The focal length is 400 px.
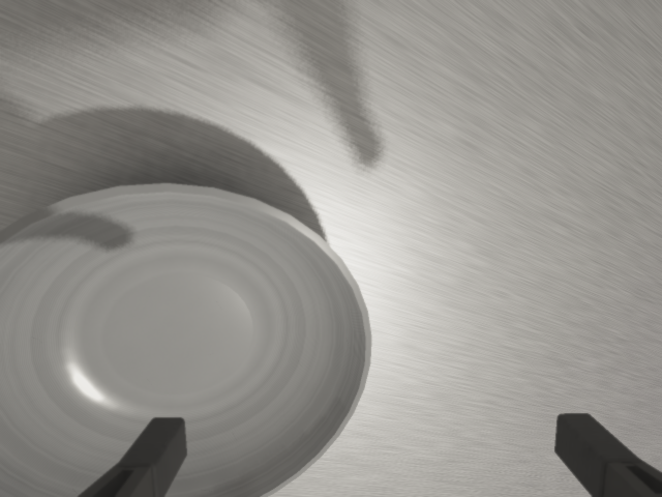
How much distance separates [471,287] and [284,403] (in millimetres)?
127

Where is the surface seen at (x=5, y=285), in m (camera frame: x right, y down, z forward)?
(-0.118, 0.013, 0.147)

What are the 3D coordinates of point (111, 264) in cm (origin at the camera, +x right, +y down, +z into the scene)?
(-9.3, 0.7, 17.1)

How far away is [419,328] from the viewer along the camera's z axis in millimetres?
244

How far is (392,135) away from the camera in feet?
0.632

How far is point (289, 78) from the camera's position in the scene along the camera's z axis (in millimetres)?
170

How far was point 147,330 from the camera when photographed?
0.189 metres

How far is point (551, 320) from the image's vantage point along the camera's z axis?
0.277 metres

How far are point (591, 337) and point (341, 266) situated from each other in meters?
0.235

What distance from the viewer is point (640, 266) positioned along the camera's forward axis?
0.928 ft

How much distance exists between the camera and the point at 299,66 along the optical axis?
16.9 centimetres

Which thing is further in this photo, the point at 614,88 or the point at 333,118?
the point at 614,88

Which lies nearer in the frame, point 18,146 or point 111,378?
point 18,146

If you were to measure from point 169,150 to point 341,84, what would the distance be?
0.079 metres

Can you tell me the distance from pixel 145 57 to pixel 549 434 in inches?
14.84

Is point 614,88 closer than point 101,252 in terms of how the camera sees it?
No

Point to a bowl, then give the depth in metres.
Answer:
[173,340], 0.195 metres

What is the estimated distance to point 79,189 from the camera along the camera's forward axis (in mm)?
162
